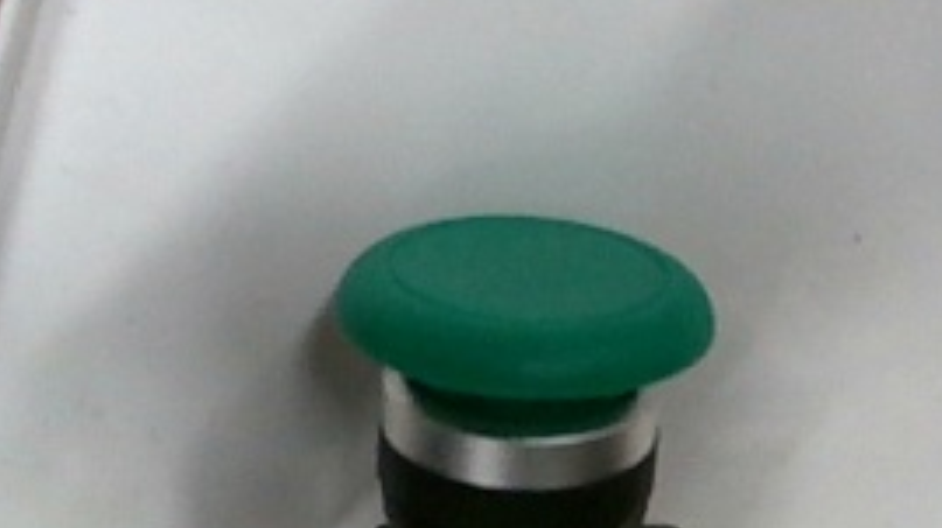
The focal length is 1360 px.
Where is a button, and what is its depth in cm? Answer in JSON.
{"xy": [527, 316], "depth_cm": 13.9}
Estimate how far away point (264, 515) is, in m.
0.171
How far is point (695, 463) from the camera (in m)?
0.173
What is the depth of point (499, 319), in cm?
13.8
